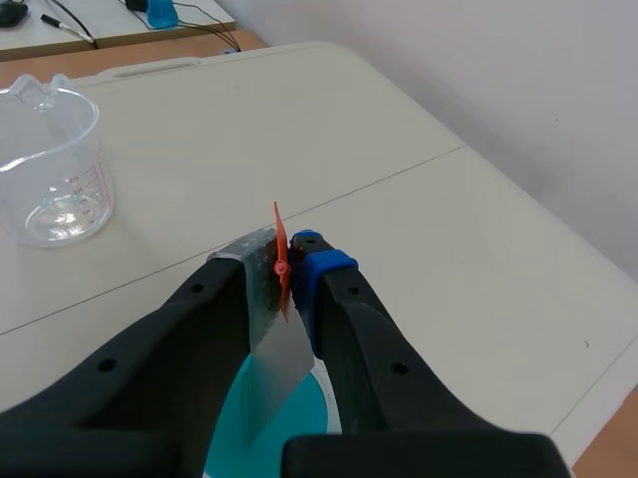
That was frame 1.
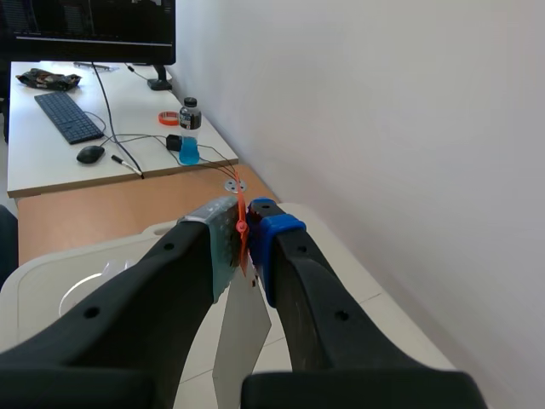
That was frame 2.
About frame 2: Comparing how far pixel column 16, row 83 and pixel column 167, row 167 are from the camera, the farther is pixel column 16, row 83.
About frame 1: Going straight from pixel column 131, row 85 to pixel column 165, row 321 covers 0.436 metres.
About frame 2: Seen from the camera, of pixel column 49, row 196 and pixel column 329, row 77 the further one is pixel column 49, row 196.
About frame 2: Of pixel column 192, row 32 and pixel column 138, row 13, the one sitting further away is pixel column 192, row 32.
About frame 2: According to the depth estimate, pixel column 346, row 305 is 0.068 metres from the camera.
